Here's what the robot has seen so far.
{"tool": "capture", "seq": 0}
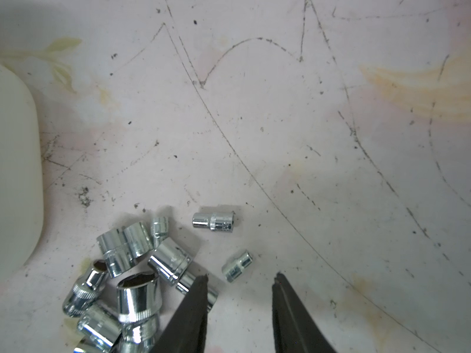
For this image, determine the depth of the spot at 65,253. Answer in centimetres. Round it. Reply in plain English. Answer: Approximately 14 centimeters.
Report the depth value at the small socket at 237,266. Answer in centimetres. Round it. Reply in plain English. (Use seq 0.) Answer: It's about 13 centimeters away.
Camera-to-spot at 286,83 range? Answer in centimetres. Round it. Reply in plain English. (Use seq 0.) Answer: 14 centimeters from the camera.
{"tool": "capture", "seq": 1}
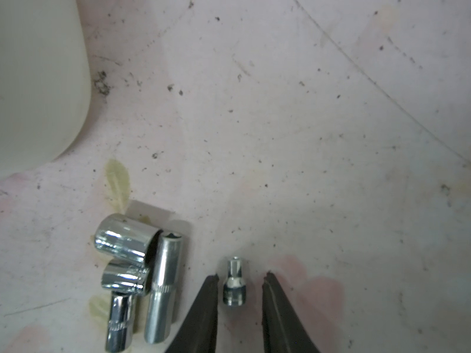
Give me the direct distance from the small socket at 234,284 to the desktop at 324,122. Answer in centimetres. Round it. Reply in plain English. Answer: It comes to 9 centimeters.
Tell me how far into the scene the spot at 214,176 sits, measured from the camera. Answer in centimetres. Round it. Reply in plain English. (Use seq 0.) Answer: Somewhere near 14 centimeters.
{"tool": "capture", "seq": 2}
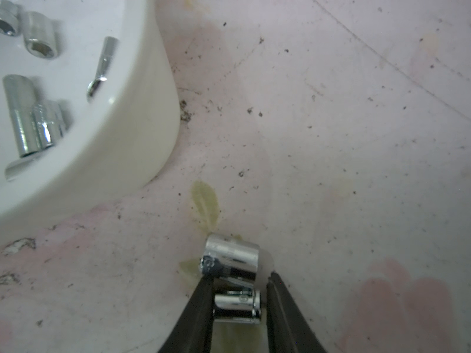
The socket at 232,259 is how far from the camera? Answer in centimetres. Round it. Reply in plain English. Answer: The depth is 9 centimeters.
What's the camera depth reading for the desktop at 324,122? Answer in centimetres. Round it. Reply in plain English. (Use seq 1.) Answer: The camera is 10 centimeters from the desktop at 324,122.
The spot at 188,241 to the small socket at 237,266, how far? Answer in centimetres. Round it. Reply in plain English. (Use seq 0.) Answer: roughly 4 centimeters
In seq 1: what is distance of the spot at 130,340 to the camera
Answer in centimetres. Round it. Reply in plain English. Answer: I'd estimate 10 centimeters.
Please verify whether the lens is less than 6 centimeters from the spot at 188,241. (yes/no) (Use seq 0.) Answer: no
